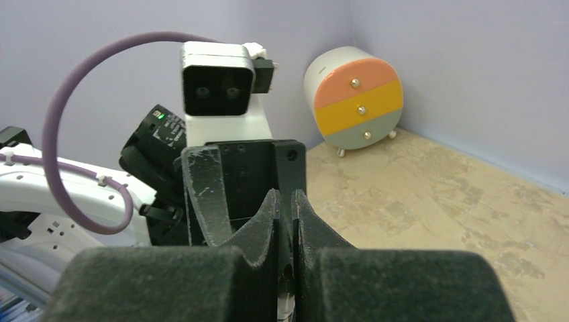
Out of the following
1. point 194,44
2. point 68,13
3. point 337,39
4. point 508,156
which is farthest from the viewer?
point 337,39

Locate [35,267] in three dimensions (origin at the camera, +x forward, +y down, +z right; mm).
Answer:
(622, 223, -553)

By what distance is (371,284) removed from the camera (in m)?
0.03

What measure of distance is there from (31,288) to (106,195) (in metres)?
0.57

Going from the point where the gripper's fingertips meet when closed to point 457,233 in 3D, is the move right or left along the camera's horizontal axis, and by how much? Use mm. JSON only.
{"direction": "right", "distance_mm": 325}

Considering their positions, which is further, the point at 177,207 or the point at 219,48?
the point at 177,207

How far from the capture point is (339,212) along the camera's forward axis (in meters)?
0.68

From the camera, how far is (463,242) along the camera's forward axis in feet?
1.77

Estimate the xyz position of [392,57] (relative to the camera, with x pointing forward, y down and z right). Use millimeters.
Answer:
(773, -289, 274)

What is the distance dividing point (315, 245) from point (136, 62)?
67.7 cm

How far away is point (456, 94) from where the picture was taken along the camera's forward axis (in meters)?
0.67

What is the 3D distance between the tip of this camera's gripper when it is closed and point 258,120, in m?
0.07

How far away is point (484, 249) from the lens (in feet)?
1.70

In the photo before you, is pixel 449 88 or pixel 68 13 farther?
pixel 449 88

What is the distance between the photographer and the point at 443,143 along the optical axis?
29.73 inches

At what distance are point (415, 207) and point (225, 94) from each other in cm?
56.4

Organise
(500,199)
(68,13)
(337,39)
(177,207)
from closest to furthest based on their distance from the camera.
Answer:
(177,207) < (68,13) < (500,199) < (337,39)

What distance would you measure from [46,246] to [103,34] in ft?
1.37

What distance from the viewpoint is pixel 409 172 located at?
71.1cm

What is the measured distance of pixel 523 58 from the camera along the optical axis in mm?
518

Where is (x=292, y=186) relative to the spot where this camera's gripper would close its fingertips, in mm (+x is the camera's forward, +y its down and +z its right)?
(33, -3, 3)

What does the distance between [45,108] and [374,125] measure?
0.73 metres

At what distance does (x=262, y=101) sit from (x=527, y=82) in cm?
58.8

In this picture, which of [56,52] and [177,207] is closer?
[177,207]

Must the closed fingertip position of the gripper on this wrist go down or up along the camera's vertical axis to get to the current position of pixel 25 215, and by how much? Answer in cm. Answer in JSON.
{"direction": "down", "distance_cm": 4.7}

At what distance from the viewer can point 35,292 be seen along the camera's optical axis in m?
0.64

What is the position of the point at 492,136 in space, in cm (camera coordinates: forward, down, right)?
(64.3, -6.4, 45.4)
